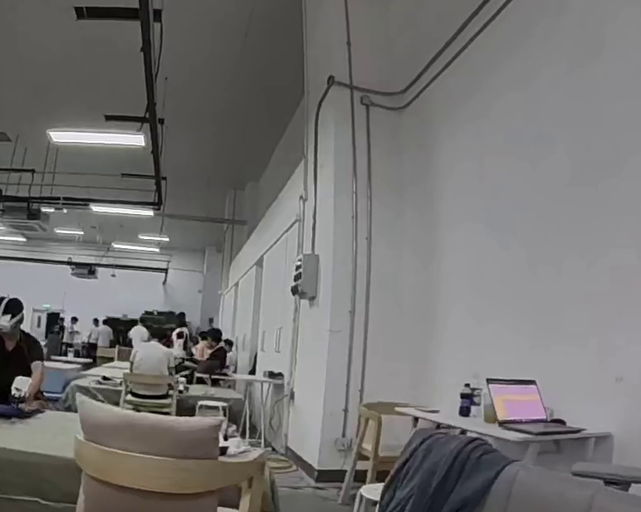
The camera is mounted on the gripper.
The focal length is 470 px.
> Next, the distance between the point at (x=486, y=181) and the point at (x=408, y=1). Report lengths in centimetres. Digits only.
215.5
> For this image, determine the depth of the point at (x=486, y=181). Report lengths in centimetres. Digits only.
293.7
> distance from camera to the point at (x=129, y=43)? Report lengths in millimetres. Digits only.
6080
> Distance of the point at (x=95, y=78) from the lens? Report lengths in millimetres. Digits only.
6790
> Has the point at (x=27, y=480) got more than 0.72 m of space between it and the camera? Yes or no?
yes
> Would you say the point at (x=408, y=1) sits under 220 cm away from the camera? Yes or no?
no
